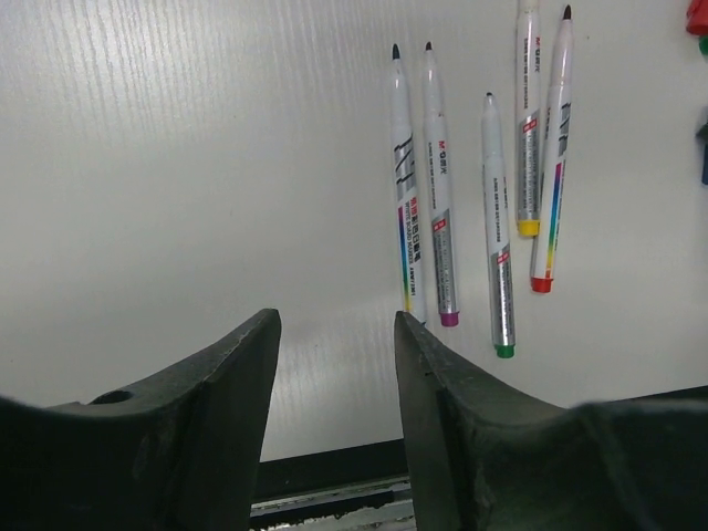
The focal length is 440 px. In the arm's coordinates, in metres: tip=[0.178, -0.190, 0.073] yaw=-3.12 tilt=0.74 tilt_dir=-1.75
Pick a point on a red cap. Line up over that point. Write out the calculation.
Red cap: at (539, 284)
Where the gripper would land: (335, 289)
Error right in the picture ≈ 0.102 m
Error up in the picture ≈ 0.001 m
Picture right, in the arm's axes = (cos(yaw), sin(yaw)) = (cos(-3.12), sin(-3.12)) = (-1.000, -0.022)
Picture up, in the arm's axes = (-sin(yaw), cos(yaw)) = (0.022, -1.000)
Move = error right * picture right + error up * picture up = 0.102 * (-1.000, -0.022) + 0.001 * (0.022, -1.000) = (-0.102, -0.003) m
Target = tip + move = (0.178, -0.190) + (-0.102, -0.003) = (0.076, -0.193) m
Length of the move = sqrt((-0.102)^2 + (-0.003)^2) = 0.102 m
Lined up before moving (within 0.02 m)? 0.102 >= 0.02, so no
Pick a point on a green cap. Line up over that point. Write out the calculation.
Green cap: at (505, 351)
Where the gripper would land: (335, 289)
Error right in the picture ≈ 0.089 m
Error up in the picture ≈ -0.035 m
Picture right, in the arm's axes = (cos(yaw), sin(yaw)) = (cos(-3.12), sin(-3.12)) = (-1.000, -0.022)
Picture up, in the arm's axes = (-sin(yaw), cos(yaw)) = (0.022, -1.000)
Move = error right * picture right + error up * picture up = 0.089 * (-1.000, -0.022) + (-0.035) * (0.022, -1.000) = (-0.090, 0.033) m
Target = tip + move = (0.178, -0.190) + (-0.090, 0.033) = (0.088, -0.157) m
Length of the move = sqrt((-0.090)^2 + 0.033^2) = 0.096 m
Lined up before moving (within 0.02 m)? 0.096 >= 0.02, so no
